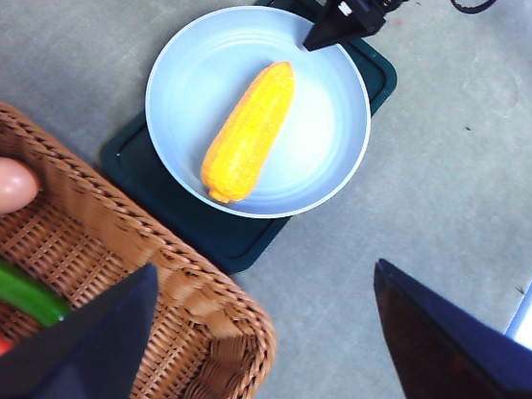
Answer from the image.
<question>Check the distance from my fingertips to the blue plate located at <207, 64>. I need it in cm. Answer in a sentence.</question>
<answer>The blue plate located at <207, 64> sits 33.3 cm from the gripper's fingertips.</answer>
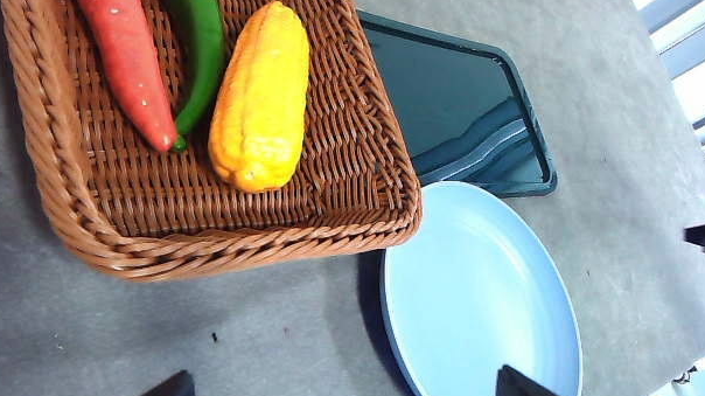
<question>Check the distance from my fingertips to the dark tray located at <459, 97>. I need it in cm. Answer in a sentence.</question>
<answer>The dark tray located at <459, 97> sits 41.8 cm from the gripper's fingertips.</answer>
